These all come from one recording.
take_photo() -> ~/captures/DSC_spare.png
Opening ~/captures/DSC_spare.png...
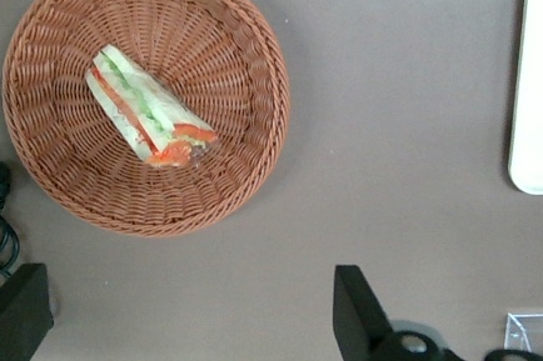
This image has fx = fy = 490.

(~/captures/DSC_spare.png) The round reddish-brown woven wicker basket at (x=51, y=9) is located 39 centimeters from the end effector's fingertips.
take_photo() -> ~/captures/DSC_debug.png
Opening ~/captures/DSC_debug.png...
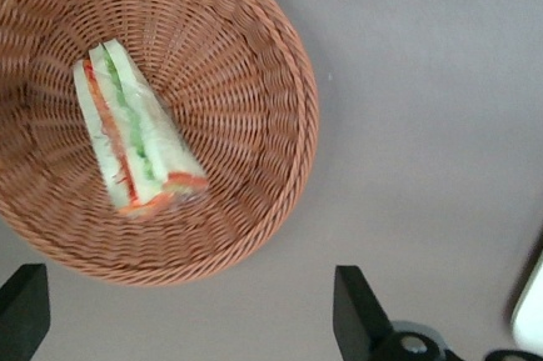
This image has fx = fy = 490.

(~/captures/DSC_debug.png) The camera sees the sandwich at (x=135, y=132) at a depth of 35 centimeters.
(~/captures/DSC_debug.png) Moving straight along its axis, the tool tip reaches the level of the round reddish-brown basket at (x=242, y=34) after 27 centimeters.
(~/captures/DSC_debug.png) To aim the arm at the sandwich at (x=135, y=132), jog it 6 centimeters left and 1 centimeter up.
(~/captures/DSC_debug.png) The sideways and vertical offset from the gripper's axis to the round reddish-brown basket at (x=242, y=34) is 2 centimeters right and 8 centimeters up.
